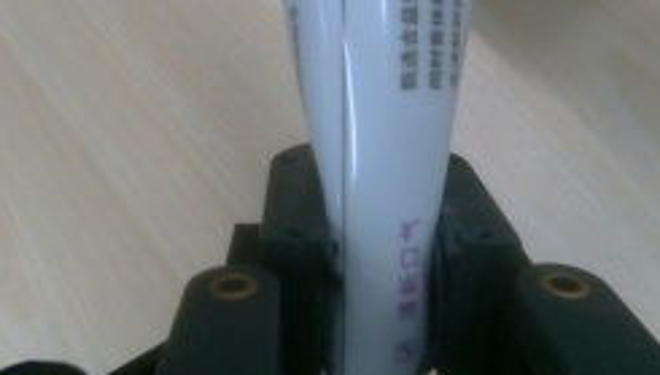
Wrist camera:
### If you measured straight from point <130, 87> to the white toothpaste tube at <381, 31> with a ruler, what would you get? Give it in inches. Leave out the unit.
5.9

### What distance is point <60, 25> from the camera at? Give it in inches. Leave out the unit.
8.2

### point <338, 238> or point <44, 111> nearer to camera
point <338, 238>

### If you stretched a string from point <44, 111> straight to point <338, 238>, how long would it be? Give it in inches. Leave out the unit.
6.4

